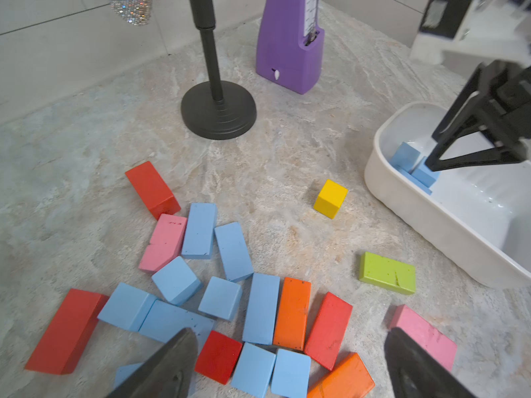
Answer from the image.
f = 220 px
Question: Someone behind the camera has a finger on the pink brick near <162, 240>. Should I tell them to slide it left or right to reach the yellow cube near <331, 198>?
Answer: Right.

Question: Which arrow key, right or left, moves a cursor on this image from the blue building blocks toward the green brick near <387, 273>?
Answer: Right.

Question: A guess about which side of the yellow cube near <331, 198> the blue building blocks is on turned out incorrect. Which side was guessed, right or left?
Answer: Right.

Question: Should I advise someone starting from the green brick near <387, 273> to search to the right in the image for the pink brick near <162, 240>?
Answer: No.

